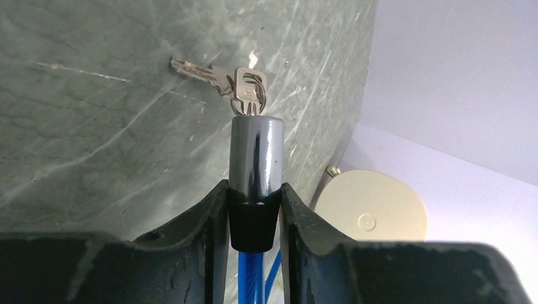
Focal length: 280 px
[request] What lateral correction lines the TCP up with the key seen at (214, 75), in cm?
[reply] 2.0 cm left
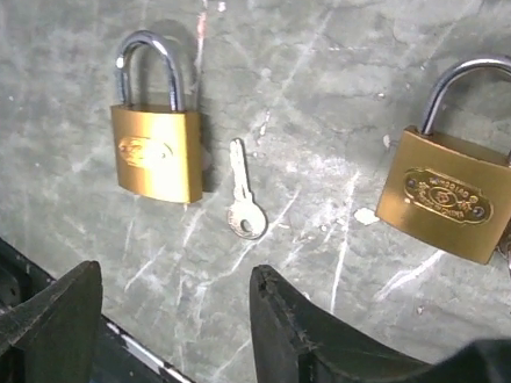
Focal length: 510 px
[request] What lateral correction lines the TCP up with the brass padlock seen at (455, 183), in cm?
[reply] 8.2 cm right
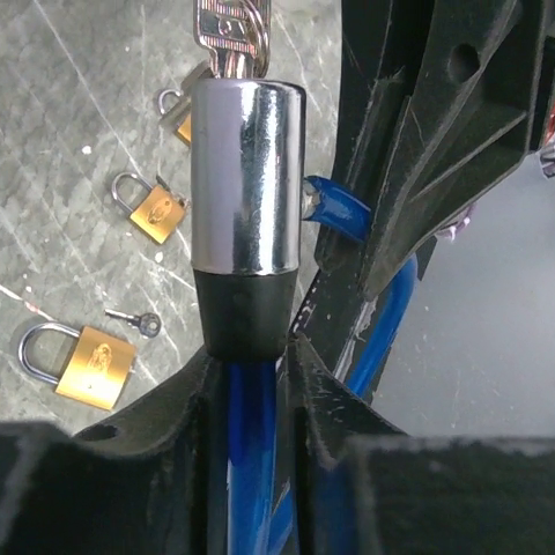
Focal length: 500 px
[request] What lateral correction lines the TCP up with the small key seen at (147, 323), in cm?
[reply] 9.9 cm left
